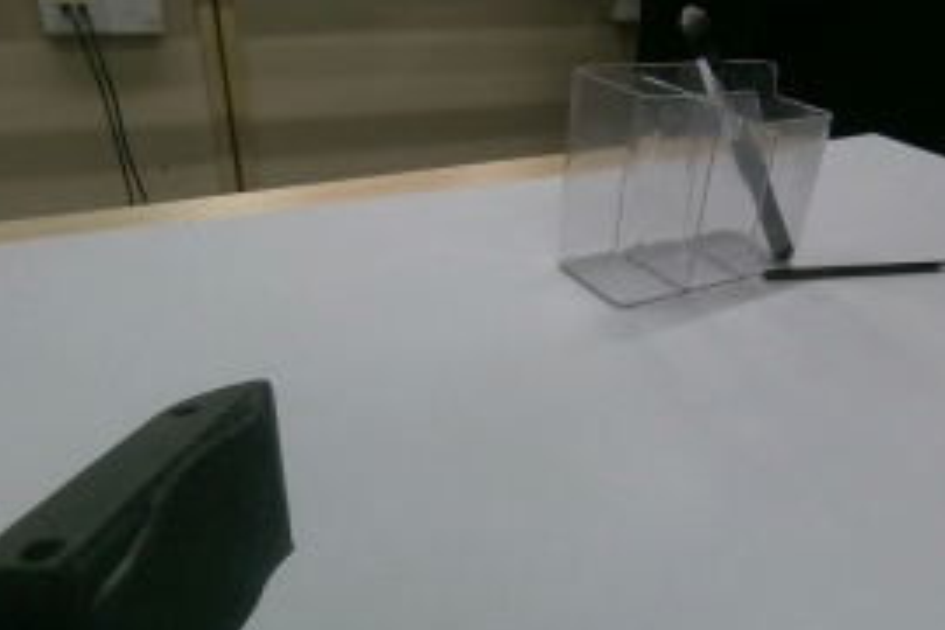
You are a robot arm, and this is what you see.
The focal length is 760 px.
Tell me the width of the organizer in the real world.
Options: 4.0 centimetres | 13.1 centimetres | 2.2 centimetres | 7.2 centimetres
13.1 centimetres
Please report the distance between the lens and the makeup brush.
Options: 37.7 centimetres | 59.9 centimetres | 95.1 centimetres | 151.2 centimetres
37.7 centimetres
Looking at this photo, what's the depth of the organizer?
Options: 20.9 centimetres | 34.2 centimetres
34.2 centimetres
